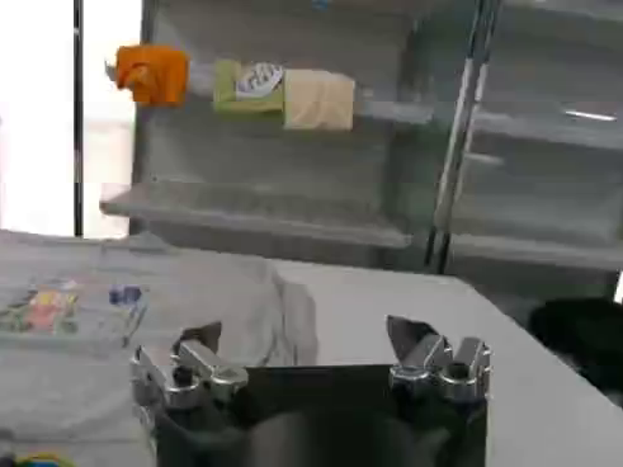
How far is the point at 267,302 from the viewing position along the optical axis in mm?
519

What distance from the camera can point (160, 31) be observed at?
4.742 ft

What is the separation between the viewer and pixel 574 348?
52.56 inches

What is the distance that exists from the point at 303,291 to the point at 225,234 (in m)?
1.054

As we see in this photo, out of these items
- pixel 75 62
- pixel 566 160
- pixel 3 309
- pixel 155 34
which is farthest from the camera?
pixel 566 160

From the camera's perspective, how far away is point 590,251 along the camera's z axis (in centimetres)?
140.1

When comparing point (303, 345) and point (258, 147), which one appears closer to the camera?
point (303, 345)

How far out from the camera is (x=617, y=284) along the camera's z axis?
1.758 metres

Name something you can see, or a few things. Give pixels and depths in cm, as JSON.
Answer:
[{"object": "shirt", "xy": [51, 317], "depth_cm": 41.0}]

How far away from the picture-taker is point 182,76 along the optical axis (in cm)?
110.6

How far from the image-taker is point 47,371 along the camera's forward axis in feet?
1.074

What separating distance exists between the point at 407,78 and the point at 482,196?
536 mm

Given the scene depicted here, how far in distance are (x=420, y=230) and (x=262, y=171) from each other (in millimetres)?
625

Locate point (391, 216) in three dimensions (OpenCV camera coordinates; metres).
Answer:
(0.279, -0.060, 1.492)

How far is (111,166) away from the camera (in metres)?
1.715

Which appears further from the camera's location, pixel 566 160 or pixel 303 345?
pixel 566 160

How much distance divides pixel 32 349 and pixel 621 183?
1.995 m

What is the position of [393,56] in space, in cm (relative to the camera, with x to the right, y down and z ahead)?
(29.3, -63.0, 151.6)
